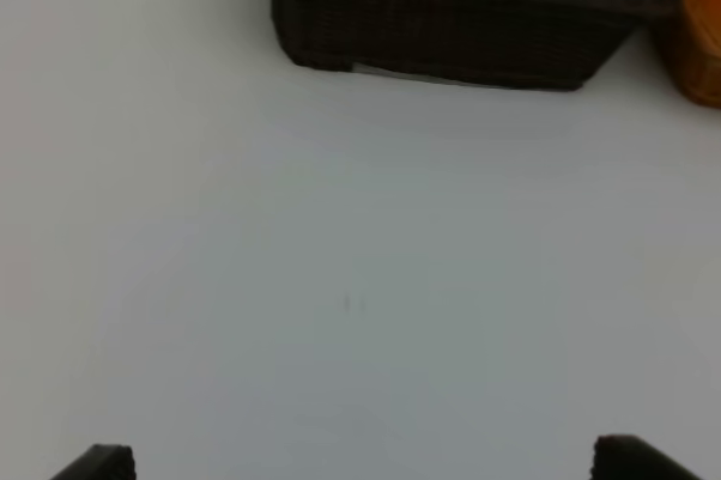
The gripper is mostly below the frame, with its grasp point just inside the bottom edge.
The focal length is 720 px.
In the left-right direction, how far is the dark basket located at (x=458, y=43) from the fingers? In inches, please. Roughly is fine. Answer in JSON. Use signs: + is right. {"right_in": 3}
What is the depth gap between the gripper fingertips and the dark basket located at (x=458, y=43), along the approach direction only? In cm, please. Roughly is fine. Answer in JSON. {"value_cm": 43}
